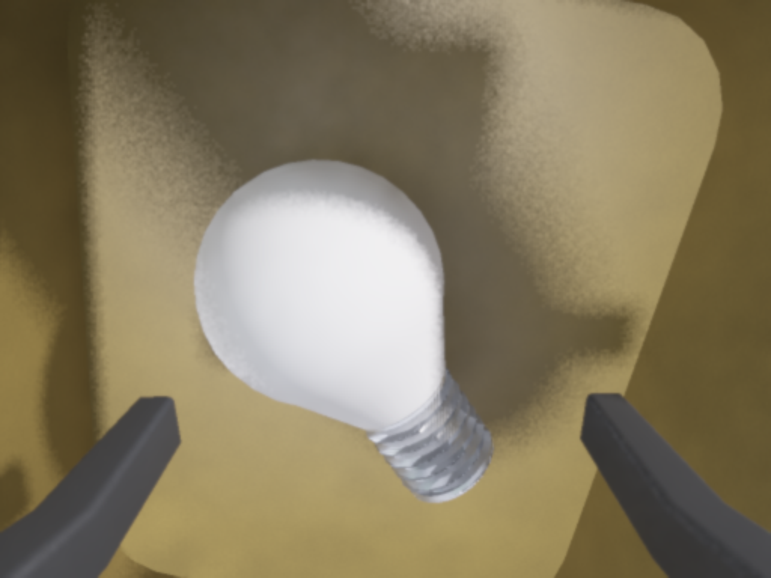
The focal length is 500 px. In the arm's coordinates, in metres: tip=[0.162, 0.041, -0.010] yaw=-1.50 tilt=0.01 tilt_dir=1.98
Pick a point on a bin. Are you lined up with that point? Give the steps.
Bin: at (529, 202)
Going straight down, the gripper lands at: (381, 399)
Offset right in the picture ≈ 0.039 m
Offset up in the picture ≈ 0.032 m
Picture right, in the arm's axes = (cos(yaw), sin(yaw)) = (cos(-1.50), sin(-1.50)) = (0.071, -0.997)
Picture up, in the arm's axes = (-sin(yaw), cos(yaw)) = (0.997, 0.071)
Move = offset right × picture right + offset up × picture up = 0.039 × (0.071, -0.997) + 0.032 × (0.997, 0.071) = (0.035, -0.037) m
Target = tip + move = (0.162, 0.041) + (0.035, -0.037) = (0.197, 0.004) m
Length of the move = √(0.035² + (-0.037)²) = 0.051 m
Lined up (within 0.02 m)? 0.051 ≥ 0.02, so no
